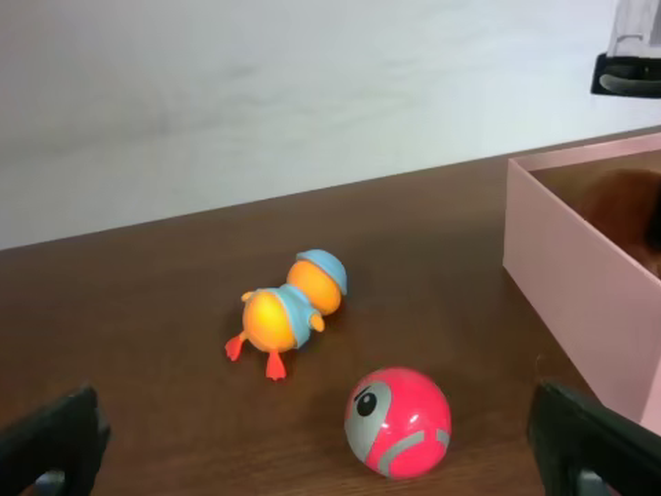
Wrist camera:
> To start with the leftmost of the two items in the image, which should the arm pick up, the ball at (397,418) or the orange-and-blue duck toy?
The orange-and-blue duck toy.
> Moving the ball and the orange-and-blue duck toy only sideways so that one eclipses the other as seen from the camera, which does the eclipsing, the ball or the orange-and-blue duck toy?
The ball.
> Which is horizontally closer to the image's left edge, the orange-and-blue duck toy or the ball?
The orange-and-blue duck toy.
